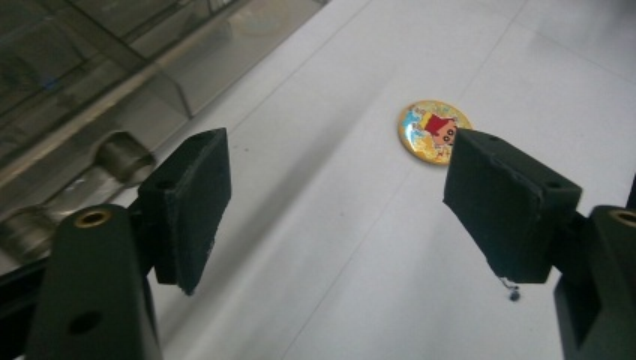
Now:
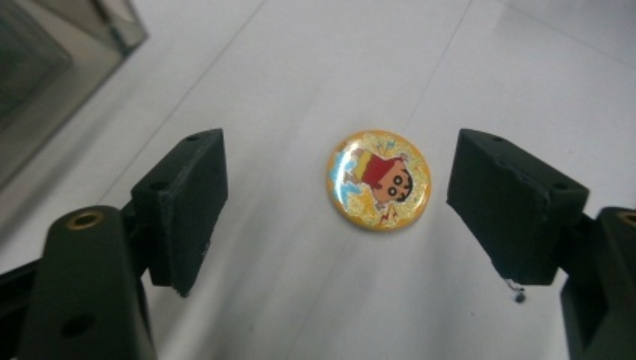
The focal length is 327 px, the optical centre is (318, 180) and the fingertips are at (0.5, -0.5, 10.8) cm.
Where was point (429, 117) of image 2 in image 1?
[474, 99]
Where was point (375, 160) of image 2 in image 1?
[435, 118]
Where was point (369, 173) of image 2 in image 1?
[430, 125]
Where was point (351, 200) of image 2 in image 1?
[417, 140]
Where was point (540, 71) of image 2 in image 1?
[560, 79]
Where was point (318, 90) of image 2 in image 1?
[395, 71]
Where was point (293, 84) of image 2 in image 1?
[377, 65]
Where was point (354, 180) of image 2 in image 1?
[420, 128]
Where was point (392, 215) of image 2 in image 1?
[445, 153]
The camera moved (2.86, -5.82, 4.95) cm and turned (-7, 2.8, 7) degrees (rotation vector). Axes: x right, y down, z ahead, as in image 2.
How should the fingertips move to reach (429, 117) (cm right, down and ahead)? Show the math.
In image 1: (474, 99)
Lens distortion: small
With the camera's turn undone = (474, 99) rotated by (7, -2.8, -7) degrees = (447, 39)
Parallax in y = 39 - 117 = -78 px
Pixels from centre = 39 - 180 = -141 px
Depth = (focal length * move down - pixels from centre * move ahead) / parallax = (327 * (-5.82) - (-141) * 4.95) / (-78) = (-1903.14 - (-697.95)) / (-78) = -1205.19 / (-78) = 15.5 cm
Right of the camera = (x - centre x) * depth / focal length = (429 - 318) * 15.5 / 327 = 5.3 cm
Down from the camera = (y - centre y) * depth / focal length = (117 - 180) * 15.5 / 327 = -3.0 cm
Offset = (right, down, depth) - fingertips = (5.3, -3.0, 15.5) - (0.5, -0.5, 10.8) = (4.8, -2.5, 4.7) cm
Between the fingers? no
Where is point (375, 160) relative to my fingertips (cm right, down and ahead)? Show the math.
In image 1: (435, 118)
Lens distortion: small
With the camera's turn undone = (435, 118) rotated by (7, -2.8, -7) degrees = (410, 64)
Parallax in y = 64 - 160 = -96 px
Pixels from centre = 64 - 180 = -116 px
Depth = (focal length * move down - pixels from centre * move ahead) / parallax = (327 * (-5.82) - (-116) * 4.95) / (-96) = (-1903.14 - (-574.2)) / (-96) = -1328.94 / (-96) = 13.8 cm
Right of the camera = (x - centre x) * depth / focal length = (375 - 318) * 13.8 / 327 = 2.4 cm
Down from the camera = (y - centre y) * depth / focal length = (160 - 180) * 13.8 / 327 = -0.8 cm
Offset = (right, down, depth) - fingertips = (2.4, -0.8, 13.8) - (0.5, -0.5, 10.8) = (1.9, -0.3, 3.0) cm
Between the fingers? no
